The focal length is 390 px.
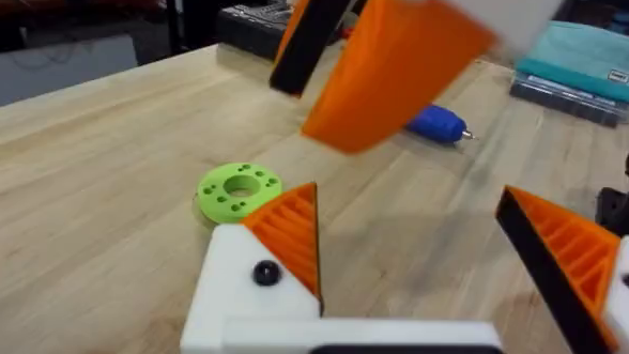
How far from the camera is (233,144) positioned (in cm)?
50.7

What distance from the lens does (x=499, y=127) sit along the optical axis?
2.089ft

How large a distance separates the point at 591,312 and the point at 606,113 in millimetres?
730

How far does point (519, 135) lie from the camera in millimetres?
624

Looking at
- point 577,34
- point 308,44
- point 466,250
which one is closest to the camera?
point 308,44

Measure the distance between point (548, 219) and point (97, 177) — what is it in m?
0.431

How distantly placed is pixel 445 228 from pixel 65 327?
14.19 inches

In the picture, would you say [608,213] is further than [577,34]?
No

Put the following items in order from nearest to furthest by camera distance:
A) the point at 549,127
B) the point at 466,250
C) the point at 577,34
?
the point at 466,250
the point at 549,127
the point at 577,34

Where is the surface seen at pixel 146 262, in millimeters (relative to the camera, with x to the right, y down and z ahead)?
(-149, 76, 345)

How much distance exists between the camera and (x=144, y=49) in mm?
2707

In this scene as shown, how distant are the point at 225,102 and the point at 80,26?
1155 mm

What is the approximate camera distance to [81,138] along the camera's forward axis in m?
0.480

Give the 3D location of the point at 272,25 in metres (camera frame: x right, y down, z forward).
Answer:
(-0.078, -0.279, 0.721)

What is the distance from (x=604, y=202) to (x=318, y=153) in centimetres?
36.0

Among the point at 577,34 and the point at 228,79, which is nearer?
the point at 228,79

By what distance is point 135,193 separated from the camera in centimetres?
41.4

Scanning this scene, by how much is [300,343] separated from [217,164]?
0.371 m

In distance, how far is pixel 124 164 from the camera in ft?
1.477

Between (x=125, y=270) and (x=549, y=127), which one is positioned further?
(x=549, y=127)

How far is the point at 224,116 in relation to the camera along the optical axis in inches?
22.10

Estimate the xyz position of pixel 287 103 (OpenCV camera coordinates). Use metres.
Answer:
(-0.043, -0.116, 0.617)

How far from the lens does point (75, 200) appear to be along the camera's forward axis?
0.396 meters
